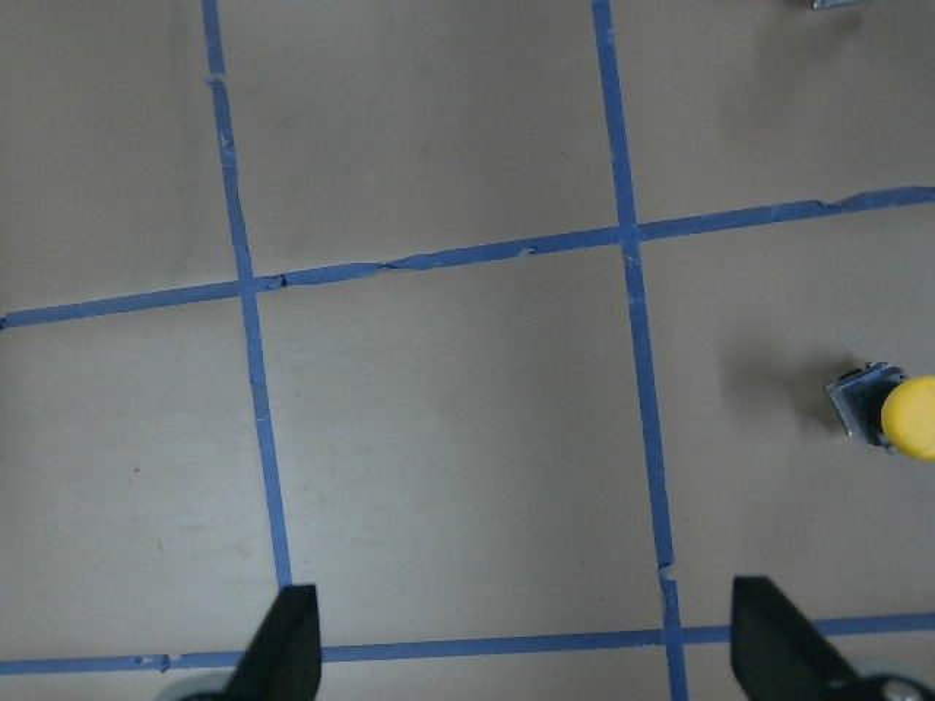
1. Is the yellow button within a radius of 30cm around the gripper fingertips? Return a boolean.
True
